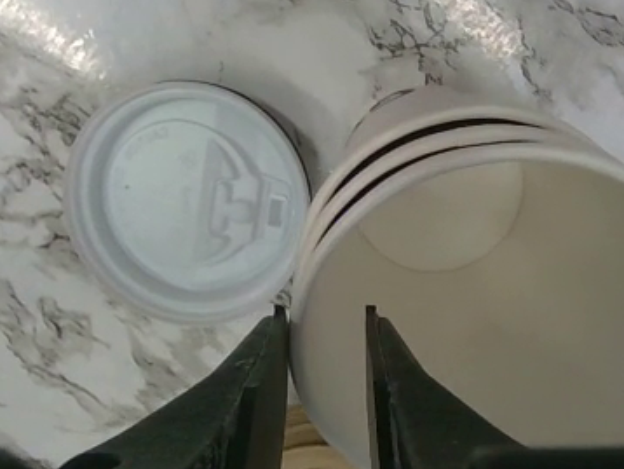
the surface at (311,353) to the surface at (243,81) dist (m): 0.146
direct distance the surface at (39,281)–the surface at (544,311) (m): 0.218
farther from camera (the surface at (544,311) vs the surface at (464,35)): surface at (464,35)
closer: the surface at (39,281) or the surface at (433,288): surface at (433,288)
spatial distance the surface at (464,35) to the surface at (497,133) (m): 0.128
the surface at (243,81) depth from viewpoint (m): 0.268
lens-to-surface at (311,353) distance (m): 0.153
